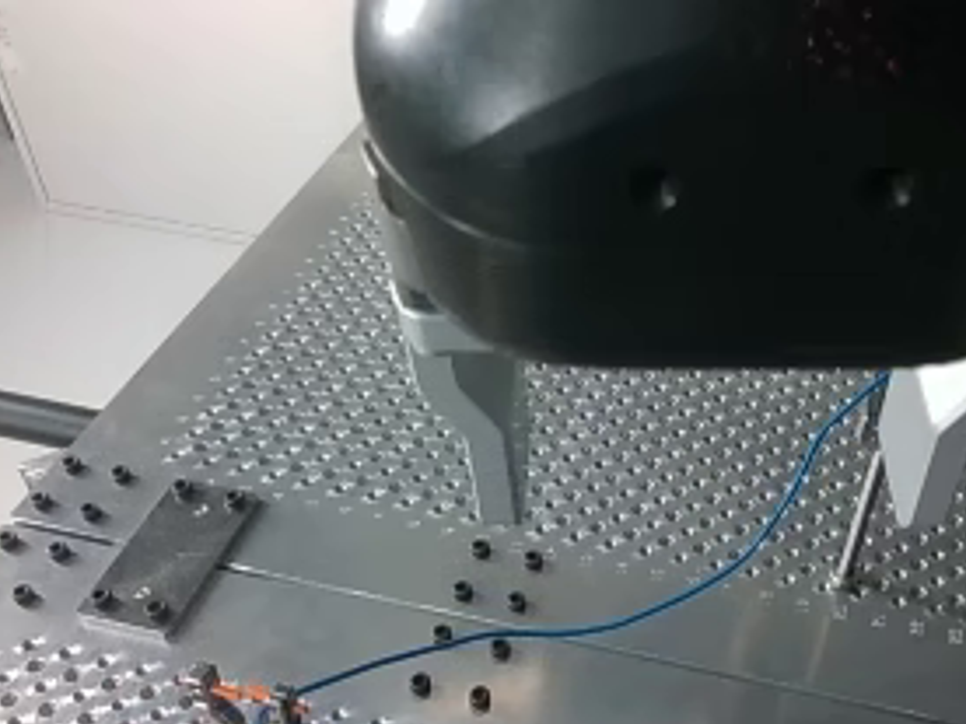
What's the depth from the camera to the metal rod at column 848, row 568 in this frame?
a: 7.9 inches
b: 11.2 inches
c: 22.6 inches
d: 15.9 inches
c
